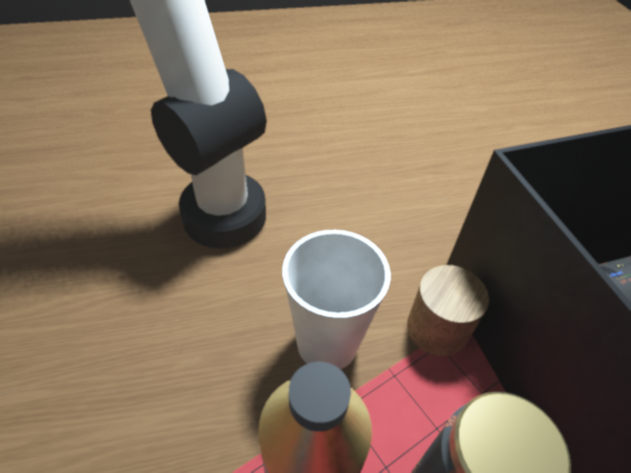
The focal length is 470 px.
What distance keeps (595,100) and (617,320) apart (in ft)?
1.87

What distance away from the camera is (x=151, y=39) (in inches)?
14.43

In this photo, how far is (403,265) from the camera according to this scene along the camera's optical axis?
19.54 inches

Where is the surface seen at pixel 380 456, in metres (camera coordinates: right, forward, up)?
(0.051, 0.371, -0.174)

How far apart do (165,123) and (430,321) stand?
28.5cm

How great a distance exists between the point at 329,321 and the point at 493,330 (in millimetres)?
167

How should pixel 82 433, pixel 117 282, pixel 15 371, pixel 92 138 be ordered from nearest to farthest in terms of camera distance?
pixel 82 433 → pixel 15 371 → pixel 117 282 → pixel 92 138

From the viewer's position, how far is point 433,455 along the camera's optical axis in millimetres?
282

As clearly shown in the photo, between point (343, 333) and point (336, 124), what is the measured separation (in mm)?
381

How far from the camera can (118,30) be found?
80.2cm

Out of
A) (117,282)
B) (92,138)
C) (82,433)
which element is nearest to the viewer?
(82,433)

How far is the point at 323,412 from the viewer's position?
219 millimetres

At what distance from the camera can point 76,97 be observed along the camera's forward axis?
2.201 feet

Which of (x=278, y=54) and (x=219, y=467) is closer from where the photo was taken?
(x=219, y=467)

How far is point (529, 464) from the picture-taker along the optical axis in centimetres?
24.2

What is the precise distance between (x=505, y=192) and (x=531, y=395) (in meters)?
0.16

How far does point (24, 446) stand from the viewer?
0.37 m

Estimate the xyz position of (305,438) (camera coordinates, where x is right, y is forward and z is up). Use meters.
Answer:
(-0.005, 0.234, -0.100)

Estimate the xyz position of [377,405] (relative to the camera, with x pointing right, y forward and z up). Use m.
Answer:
(0.052, 0.398, -0.143)

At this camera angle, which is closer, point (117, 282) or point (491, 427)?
point (491, 427)

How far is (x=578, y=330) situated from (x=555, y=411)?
0.08 m

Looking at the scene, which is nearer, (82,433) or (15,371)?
(82,433)

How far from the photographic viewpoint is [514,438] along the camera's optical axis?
0.822 ft
